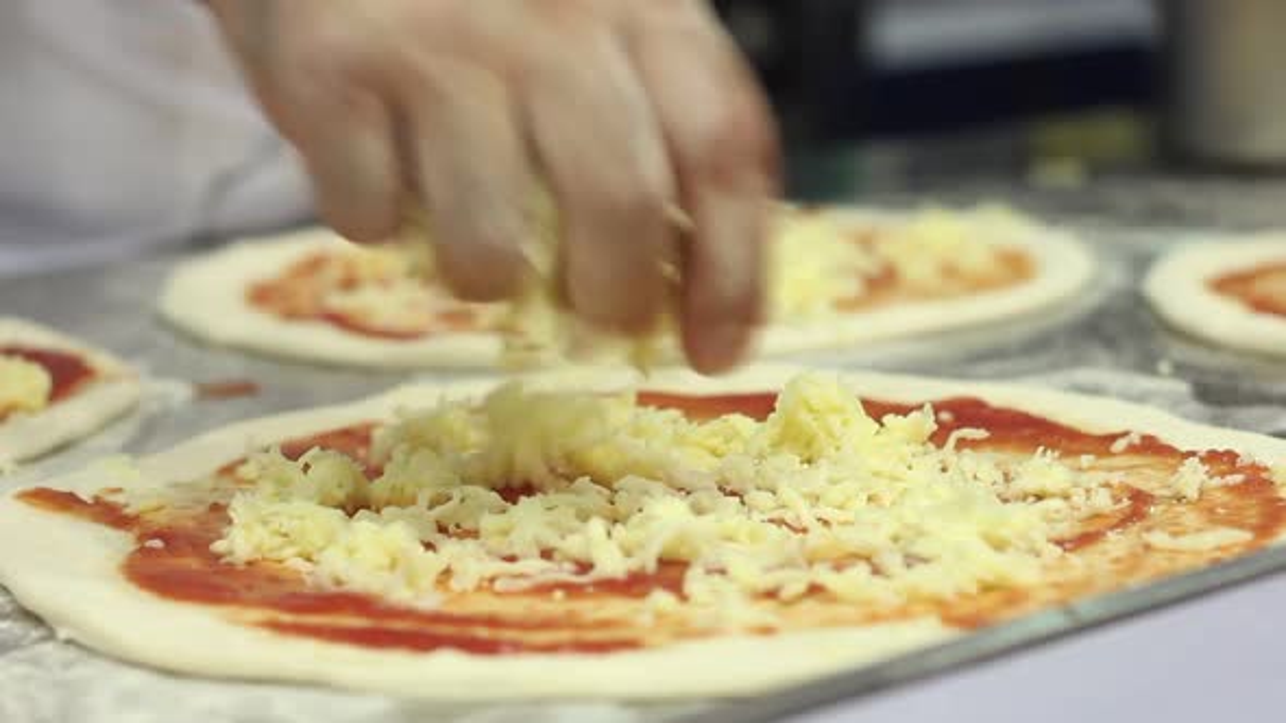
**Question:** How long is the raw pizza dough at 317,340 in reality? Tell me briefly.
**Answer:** Measured end to end, the raw pizza dough at 317,340 is approximately 11.4 inches.

